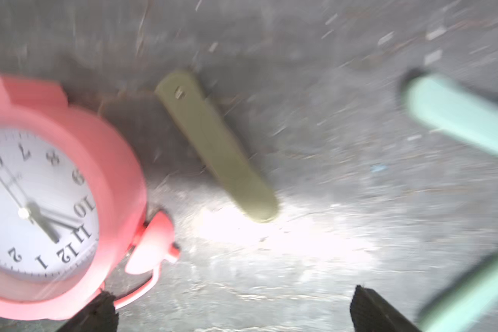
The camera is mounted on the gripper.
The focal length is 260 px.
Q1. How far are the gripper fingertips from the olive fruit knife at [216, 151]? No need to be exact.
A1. 82mm

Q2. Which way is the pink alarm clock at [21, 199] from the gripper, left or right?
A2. Left

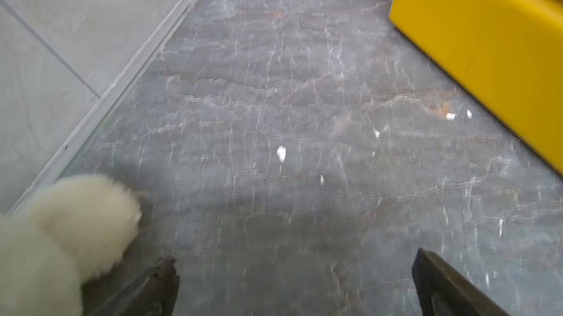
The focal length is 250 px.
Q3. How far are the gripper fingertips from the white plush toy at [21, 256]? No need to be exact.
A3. 103mm

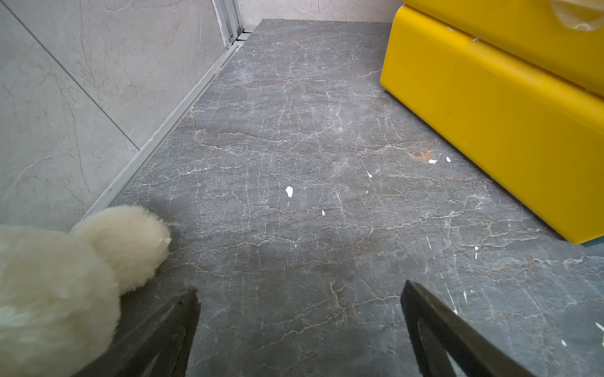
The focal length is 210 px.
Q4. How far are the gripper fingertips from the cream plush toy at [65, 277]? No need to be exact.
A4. 99mm

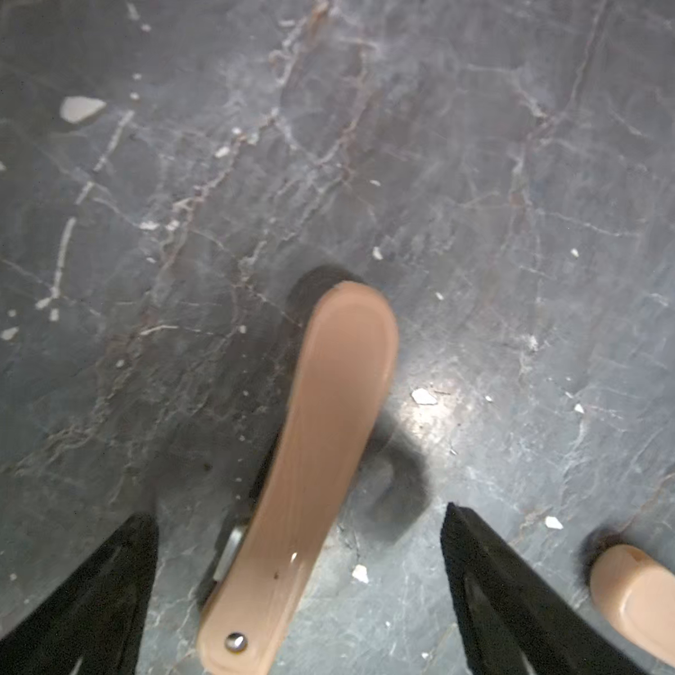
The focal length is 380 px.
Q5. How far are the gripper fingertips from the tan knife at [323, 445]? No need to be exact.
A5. 26mm

